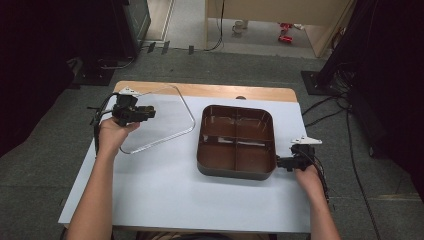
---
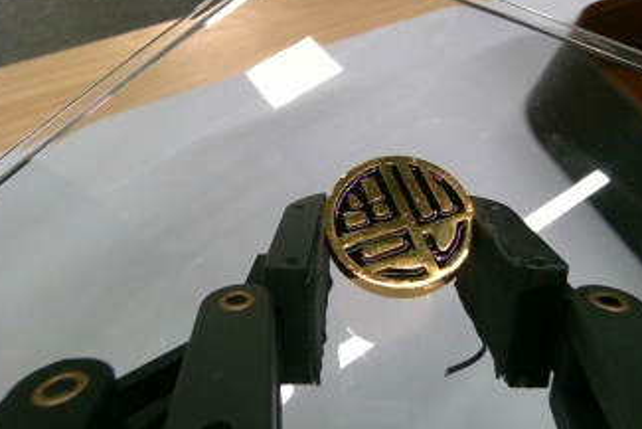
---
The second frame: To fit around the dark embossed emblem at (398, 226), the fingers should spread 3.1cm.
